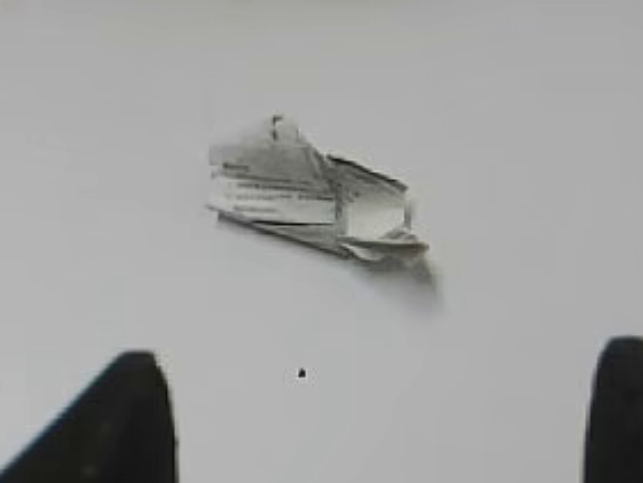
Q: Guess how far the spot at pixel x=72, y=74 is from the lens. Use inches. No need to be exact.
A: about 18 in
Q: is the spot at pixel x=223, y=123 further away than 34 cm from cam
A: yes
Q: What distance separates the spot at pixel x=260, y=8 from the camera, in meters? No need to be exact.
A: about 0.48 m
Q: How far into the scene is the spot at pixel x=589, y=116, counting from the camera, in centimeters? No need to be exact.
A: about 44 cm
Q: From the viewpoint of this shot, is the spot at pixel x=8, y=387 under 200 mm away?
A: no
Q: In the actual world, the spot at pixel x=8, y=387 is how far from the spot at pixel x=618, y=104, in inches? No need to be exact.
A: about 10 in
